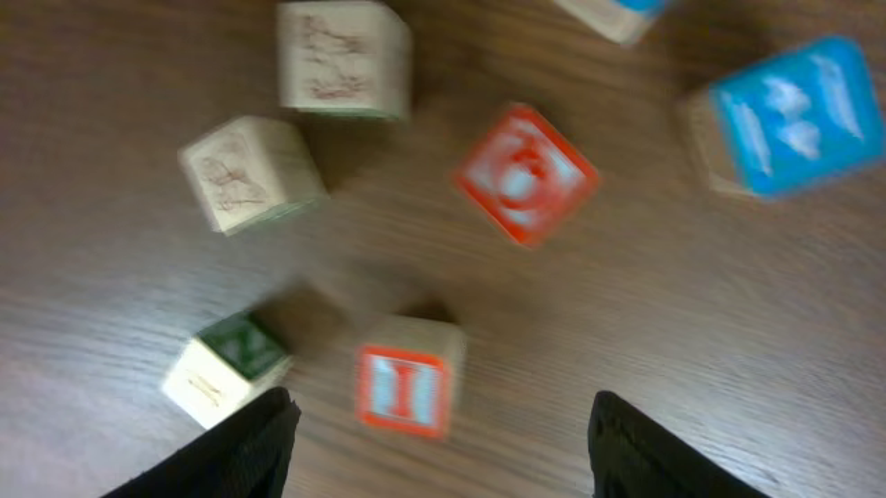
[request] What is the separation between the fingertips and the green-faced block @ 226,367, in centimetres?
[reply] 10.7 centimetres
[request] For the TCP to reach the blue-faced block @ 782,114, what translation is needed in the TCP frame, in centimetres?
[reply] Right by 8.7 centimetres, up by 5.5 centimetres and forward by 4.6 centimetres
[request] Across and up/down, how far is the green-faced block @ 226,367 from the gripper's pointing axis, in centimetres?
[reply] Left by 7.9 centimetres and down by 3.8 centimetres
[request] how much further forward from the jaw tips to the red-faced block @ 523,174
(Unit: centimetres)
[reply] 5.6 centimetres
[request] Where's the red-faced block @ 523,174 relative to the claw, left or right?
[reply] Right
